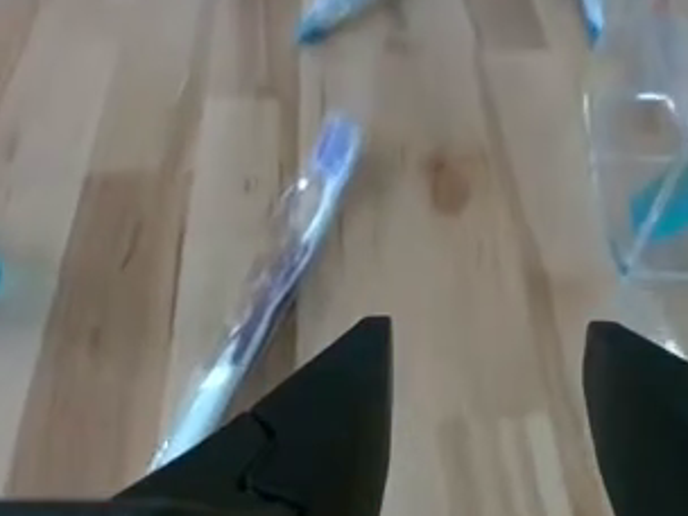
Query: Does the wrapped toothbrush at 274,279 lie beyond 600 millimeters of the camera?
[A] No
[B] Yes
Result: A
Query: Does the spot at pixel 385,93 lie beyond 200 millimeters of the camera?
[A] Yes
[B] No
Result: A
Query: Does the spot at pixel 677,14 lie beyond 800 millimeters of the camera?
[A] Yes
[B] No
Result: B
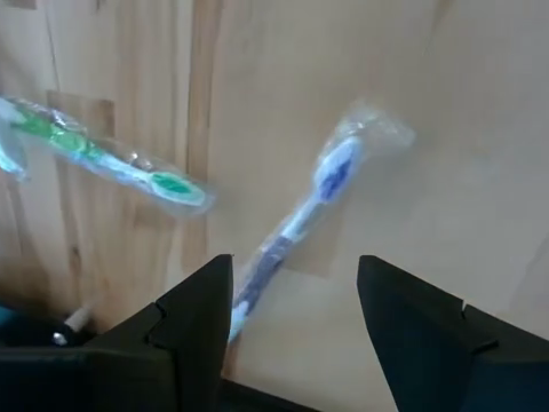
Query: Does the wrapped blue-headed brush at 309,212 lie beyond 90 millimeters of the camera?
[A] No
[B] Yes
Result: B
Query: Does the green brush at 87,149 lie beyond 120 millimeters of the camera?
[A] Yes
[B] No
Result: A
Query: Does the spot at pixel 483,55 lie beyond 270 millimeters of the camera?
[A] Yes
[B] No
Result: B
